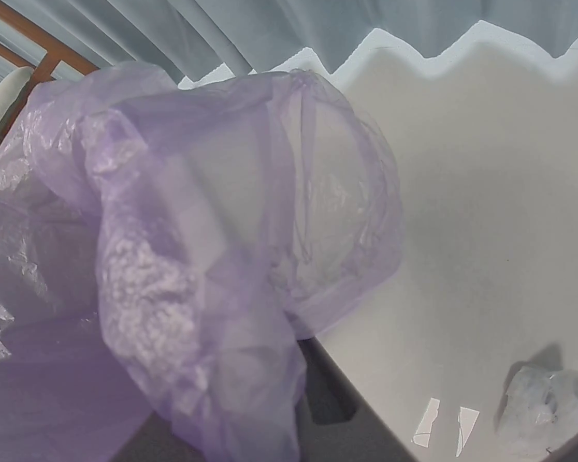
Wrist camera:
Input: How far back from the lens is the surface at <413, 345>?
[A] 12.1 in
[B] 7.2 in
[C] 2.5 in
[D] 4.3 in
Output: [A] 12.1 in
Input: If you stretched a string from the surface at <164, 32> straight to the surface at <403, 282>, how long would it be?
[A] 48.0 in
[B] 29.0 in
Output: [B] 29.0 in
Input: How far does the camera sit from the surface at <379, 62>?
[A] 10.7 in
[B] 16.9 in
Output: [B] 16.9 in
